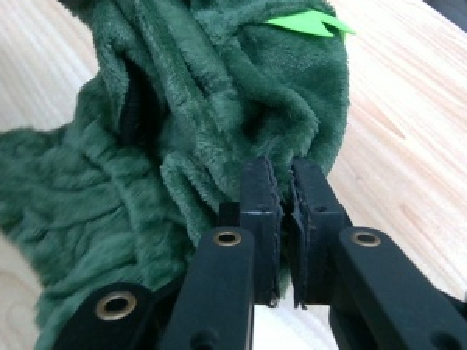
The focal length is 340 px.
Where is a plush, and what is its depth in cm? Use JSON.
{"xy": [215, 91], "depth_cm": 12.6}
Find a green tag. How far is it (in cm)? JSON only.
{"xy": [305, 22], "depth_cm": 13.4}
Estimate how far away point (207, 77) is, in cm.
12.6
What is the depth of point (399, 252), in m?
0.065
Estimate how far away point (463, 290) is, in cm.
22.0
